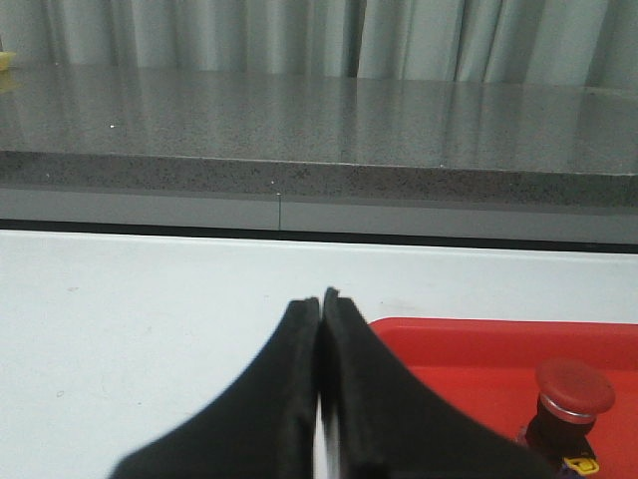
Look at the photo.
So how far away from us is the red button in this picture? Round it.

26 cm

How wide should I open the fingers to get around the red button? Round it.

4 cm

